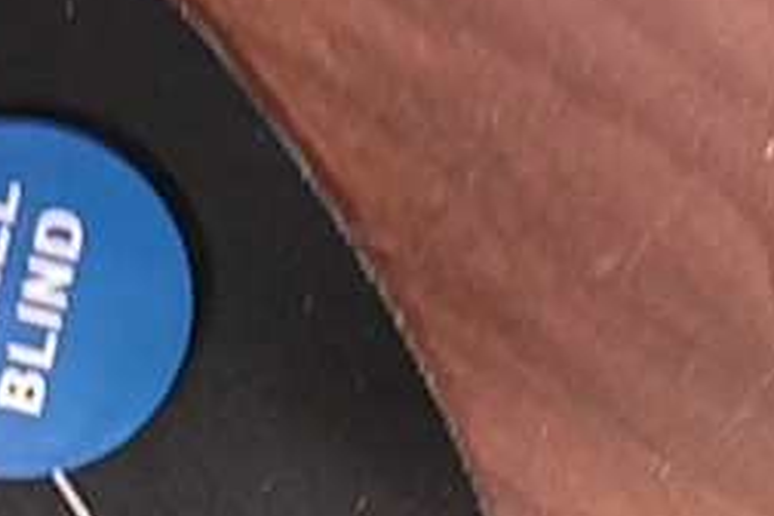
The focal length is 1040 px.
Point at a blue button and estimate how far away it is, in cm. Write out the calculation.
Position in the image: (16, 299)
Edge pixels: (15, 121), (15, 477)
Apparent size = 477 − 121 = 356 px
Real size ≈ 4.9 cm
Depth = focal length × real size / apparent size = 1040 × 4.9 / 356 = 14.3 cm
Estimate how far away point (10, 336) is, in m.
0.135
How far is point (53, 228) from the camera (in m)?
0.136
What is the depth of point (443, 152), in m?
0.149
